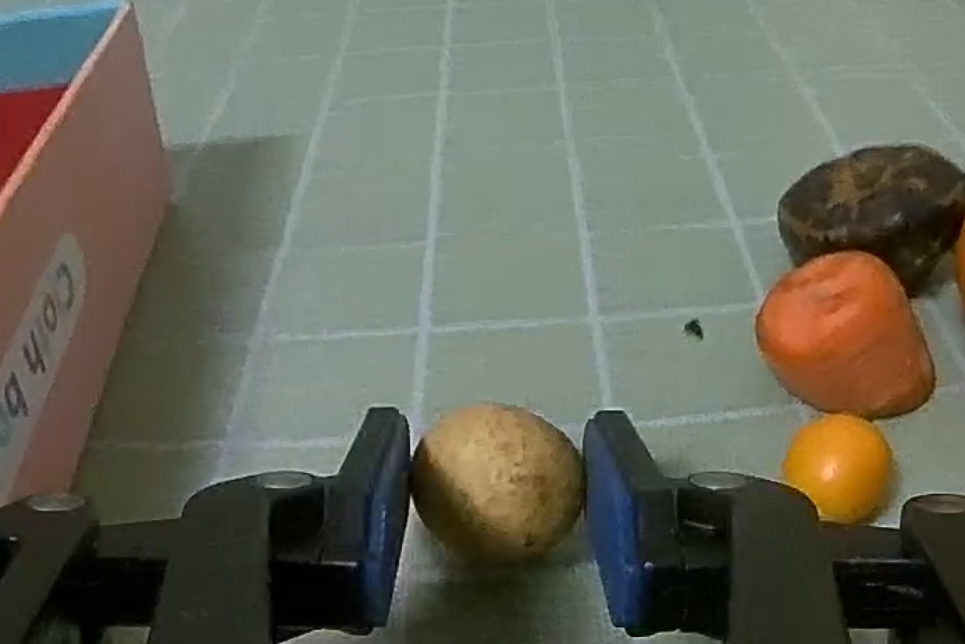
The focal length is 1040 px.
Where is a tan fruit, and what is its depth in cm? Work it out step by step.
Location: (497, 486)
Endpoints: (498, 405), (498, 568)
Span in pixels = 568 − 405 = 163 px
Physical span ≈ 2.4 cm
Distance from the camera = focal length × physical span ÷ span in pixels = 1040 × 2.4 ÷ 163 = 15.3 cm
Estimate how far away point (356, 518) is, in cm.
10.8
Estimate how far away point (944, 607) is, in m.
0.079
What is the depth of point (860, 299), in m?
0.186
